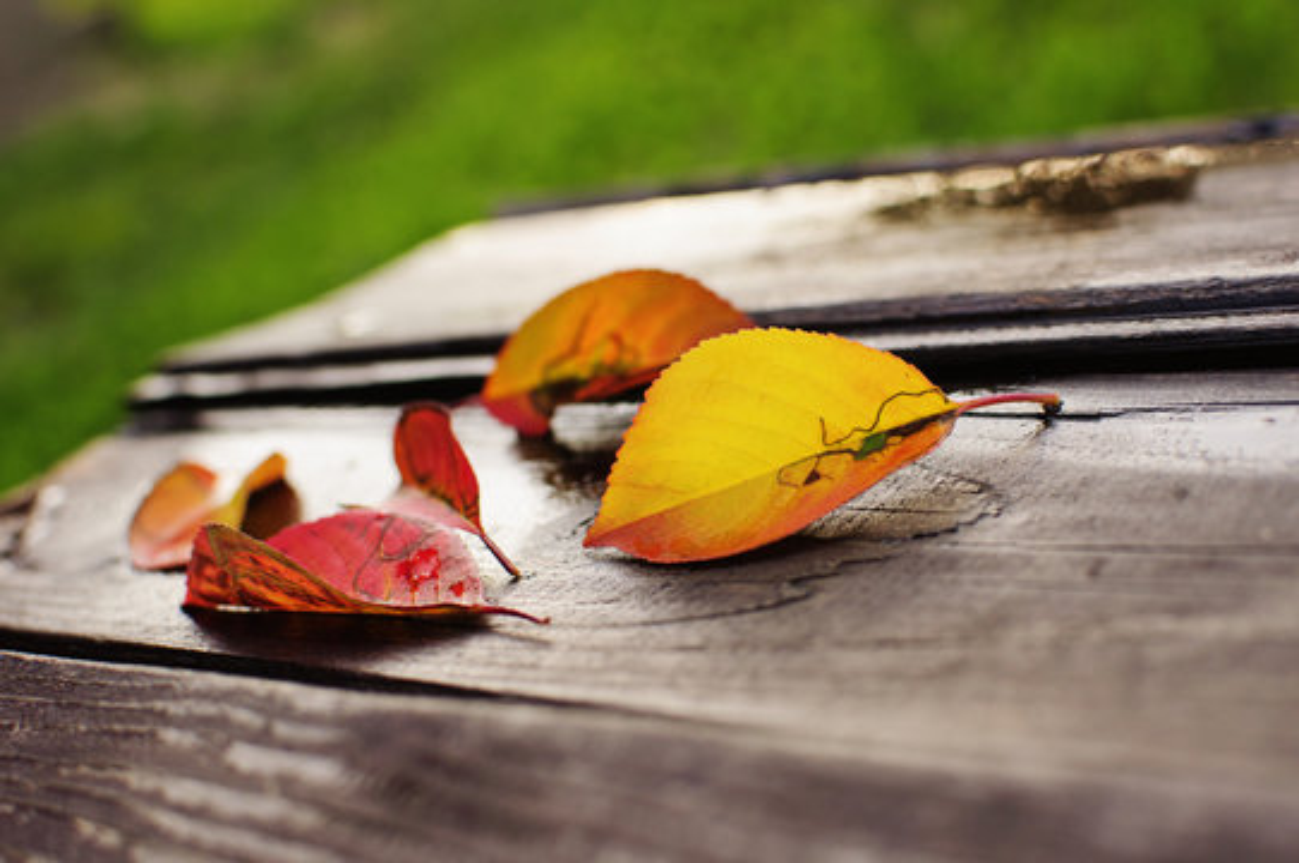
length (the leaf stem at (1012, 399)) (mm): 17
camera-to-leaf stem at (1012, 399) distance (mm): 256
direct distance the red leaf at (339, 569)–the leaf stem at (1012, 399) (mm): 113
